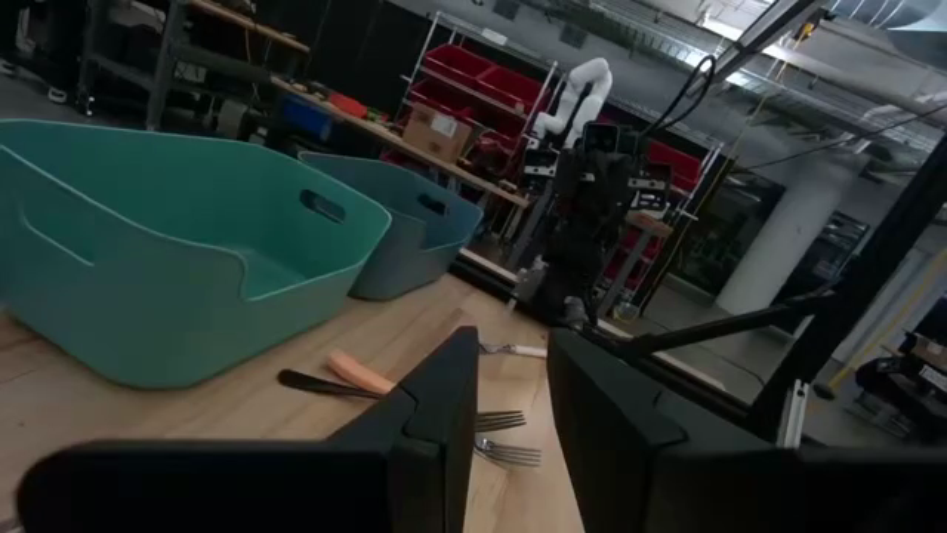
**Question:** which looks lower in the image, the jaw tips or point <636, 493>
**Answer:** Point <636, 493>.

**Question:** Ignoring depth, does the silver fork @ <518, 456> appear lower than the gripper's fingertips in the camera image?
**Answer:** Yes.

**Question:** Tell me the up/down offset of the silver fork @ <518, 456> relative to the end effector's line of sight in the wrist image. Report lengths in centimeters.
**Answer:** 24 centimeters down.

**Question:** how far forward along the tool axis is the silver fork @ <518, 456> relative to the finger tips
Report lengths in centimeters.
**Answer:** Approx. 24 centimeters.

